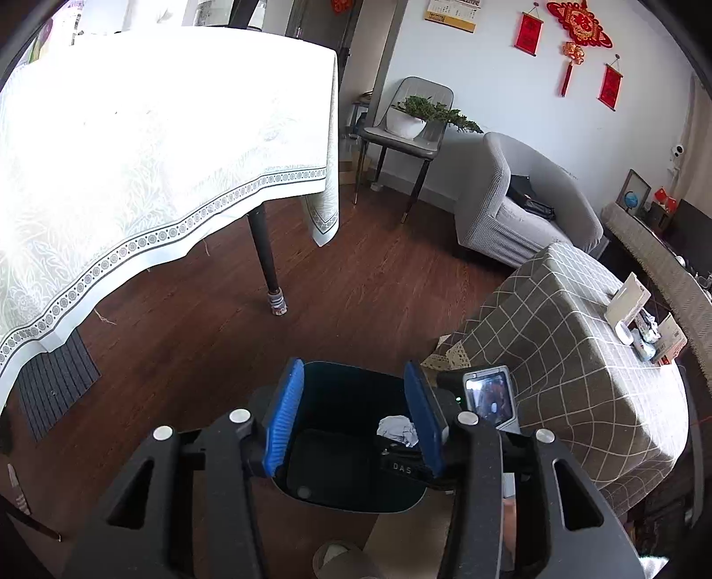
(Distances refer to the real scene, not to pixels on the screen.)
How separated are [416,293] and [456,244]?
570 millimetres

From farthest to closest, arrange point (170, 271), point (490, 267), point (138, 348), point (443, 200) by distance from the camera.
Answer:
point (443, 200) > point (490, 267) > point (170, 271) > point (138, 348)

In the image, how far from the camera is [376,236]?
129.5cm

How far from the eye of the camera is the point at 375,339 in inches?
33.22

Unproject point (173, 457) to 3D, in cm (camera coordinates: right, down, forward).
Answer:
(-5.4, 4.9, 5.8)

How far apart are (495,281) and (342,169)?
1153mm

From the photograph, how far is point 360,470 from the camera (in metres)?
0.541

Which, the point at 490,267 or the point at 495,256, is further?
the point at 490,267

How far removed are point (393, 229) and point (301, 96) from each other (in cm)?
106.9

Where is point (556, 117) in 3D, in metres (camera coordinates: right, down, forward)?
(1.247, -1.097, 1.059)

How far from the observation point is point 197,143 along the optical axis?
9.54 inches

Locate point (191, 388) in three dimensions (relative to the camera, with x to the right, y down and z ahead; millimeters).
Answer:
(-421, 240, 589)

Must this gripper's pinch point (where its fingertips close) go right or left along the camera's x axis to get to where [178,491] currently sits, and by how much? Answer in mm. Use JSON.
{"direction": "left", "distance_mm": 49}

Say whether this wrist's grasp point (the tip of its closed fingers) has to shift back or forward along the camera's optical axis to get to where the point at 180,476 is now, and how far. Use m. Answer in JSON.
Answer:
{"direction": "back", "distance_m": 0.074}

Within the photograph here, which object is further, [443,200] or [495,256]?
[443,200]

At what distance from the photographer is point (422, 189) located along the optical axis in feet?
5.640

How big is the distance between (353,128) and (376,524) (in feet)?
11.162

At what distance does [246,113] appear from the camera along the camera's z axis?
28.5 cm

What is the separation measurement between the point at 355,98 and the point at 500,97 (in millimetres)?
1640

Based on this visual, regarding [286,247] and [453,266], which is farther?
[453,266]

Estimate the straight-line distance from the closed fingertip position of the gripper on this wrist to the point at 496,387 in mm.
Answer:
159

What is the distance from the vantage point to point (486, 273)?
1282 millimetres

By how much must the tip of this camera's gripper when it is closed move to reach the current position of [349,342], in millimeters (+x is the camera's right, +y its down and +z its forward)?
(-13, 106, 686)

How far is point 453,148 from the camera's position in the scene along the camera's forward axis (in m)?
1.461

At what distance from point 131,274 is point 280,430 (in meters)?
0.299

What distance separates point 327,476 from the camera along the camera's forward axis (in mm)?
516

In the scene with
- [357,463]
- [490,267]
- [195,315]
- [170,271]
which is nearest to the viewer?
[357,463]
